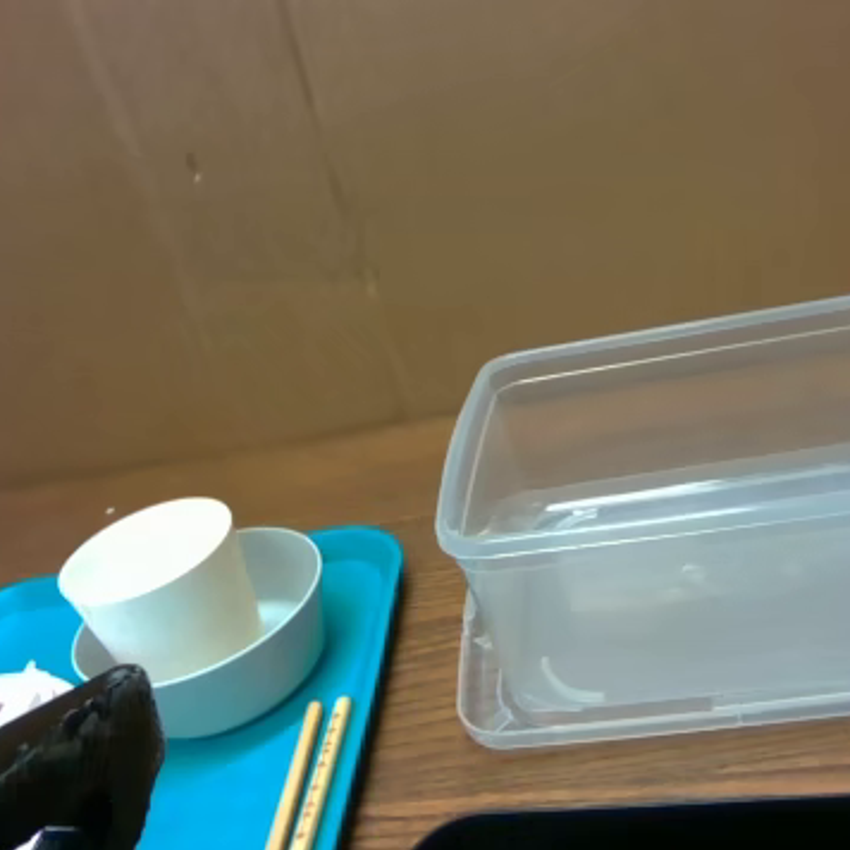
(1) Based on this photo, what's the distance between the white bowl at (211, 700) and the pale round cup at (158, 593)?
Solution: The pale round cup at (158, 593) lies at a distance from the white bowl at (211, 700) of about 5.6 centimeters.
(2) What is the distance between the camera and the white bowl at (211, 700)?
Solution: Relative to the camera, the white bowl at (211, 700) sits at a depth of 33.6 centimeters.
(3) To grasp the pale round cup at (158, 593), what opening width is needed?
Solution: The real width of the pale round cup at (158, 593) is roughly 6.8 centimeters.
